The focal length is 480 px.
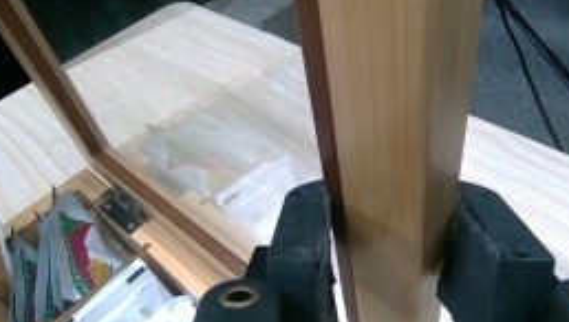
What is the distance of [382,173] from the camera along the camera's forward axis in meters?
0.08

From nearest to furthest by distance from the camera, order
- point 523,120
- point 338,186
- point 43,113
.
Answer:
point 338,186
point 43,113
point 523,120

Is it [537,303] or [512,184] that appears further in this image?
[512,184]

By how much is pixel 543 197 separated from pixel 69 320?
0.29m

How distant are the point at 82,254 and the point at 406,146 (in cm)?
23.2

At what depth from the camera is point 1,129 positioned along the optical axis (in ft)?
1.56

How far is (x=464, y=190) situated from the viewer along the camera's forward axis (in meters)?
0.09

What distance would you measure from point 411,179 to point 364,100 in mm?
15

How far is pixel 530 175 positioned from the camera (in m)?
0.32

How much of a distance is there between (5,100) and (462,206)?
20.64 inches

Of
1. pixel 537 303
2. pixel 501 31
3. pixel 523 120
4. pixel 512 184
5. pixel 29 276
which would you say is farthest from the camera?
pixel 501 31

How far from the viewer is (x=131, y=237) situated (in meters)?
0.25

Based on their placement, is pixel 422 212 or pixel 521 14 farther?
pixel 521 14

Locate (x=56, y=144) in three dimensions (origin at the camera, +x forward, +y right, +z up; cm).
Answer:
(44.5, -19.6, 1.3)

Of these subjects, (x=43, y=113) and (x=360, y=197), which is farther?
(x=43, y=113)

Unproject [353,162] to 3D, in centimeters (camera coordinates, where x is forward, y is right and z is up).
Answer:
(8.3, 1.2, 0.0)

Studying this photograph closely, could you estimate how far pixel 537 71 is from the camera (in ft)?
4.33

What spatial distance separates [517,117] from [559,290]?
1.30 meters

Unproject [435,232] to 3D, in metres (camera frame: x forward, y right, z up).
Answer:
(0.085, 0.028, -0.013)

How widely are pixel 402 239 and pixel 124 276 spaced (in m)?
0.18

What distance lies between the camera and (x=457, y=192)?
0.275ft

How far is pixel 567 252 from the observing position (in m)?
0.27

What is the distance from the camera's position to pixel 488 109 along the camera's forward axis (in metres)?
1.26
